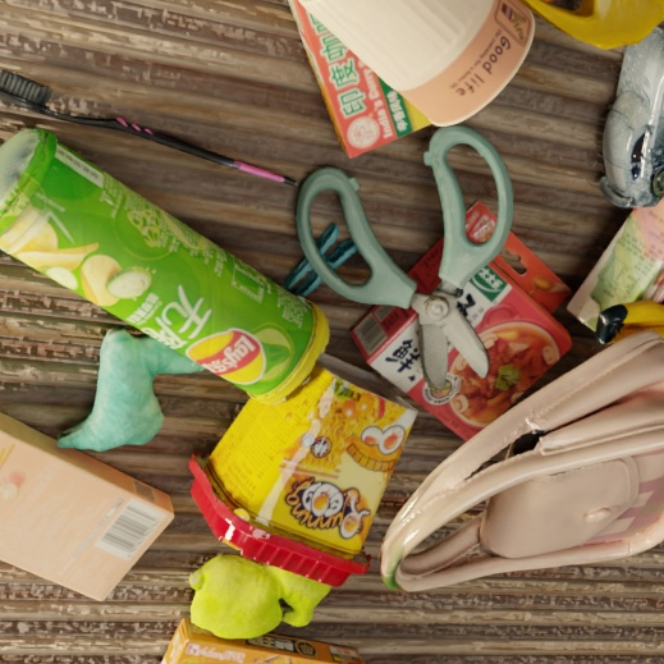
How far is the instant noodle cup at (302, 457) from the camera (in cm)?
76.8
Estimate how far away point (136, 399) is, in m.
0.732
